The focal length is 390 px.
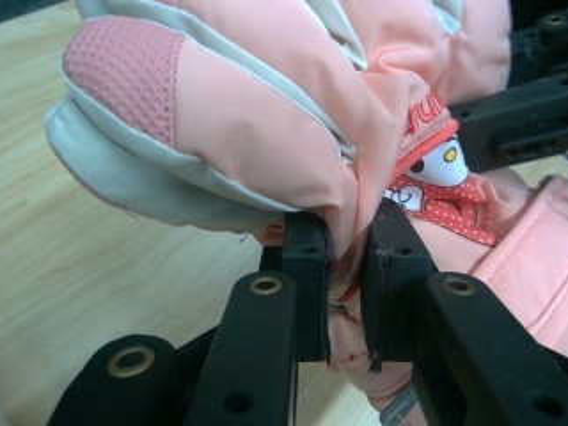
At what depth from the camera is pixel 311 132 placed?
0.08 m

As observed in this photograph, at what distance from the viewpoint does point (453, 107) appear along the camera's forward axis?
99 millimetres

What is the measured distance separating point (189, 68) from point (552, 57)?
0.12m

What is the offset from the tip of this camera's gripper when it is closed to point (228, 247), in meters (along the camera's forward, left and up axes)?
(0.168, 0.055, -0.017)

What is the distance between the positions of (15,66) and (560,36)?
1.323 ft

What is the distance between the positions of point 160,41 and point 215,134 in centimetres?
2.0

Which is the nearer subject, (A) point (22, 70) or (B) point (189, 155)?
(B) point (189, 155)

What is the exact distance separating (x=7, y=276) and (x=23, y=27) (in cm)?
25.7

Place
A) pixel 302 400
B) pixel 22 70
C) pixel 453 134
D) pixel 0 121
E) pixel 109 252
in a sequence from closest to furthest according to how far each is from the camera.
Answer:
pixel 453 134 → pixel 302 400 → pixel 109 252 → pixel 0 121 → pixel 22 70

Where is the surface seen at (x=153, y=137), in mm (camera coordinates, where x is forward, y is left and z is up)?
(73, 24, 14)

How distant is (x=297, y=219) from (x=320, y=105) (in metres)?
0.03

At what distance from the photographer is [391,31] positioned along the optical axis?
93 mm

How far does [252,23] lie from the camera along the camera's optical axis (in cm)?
7.8

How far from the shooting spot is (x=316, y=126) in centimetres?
8.4

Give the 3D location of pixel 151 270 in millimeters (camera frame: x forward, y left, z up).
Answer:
(266, 89, -39)

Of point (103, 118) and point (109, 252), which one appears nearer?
point (103, 118)

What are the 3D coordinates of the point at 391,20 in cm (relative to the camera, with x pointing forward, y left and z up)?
(9.2, -2.6, 4.7)

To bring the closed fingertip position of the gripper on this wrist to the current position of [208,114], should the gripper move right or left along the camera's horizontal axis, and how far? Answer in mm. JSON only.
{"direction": "left", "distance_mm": 30}

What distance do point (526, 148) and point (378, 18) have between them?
49mm

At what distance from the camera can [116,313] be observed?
24.9cm

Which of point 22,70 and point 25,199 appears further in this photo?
point 22,70

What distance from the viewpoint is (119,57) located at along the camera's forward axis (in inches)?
2.84

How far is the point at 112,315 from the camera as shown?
0.25 m

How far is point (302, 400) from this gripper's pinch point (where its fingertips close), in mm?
162

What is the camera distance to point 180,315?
253mm

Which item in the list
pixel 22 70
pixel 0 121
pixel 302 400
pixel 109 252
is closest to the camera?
pixel 302 400

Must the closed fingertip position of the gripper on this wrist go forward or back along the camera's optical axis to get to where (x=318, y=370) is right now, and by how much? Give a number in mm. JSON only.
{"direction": "forward", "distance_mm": 132}
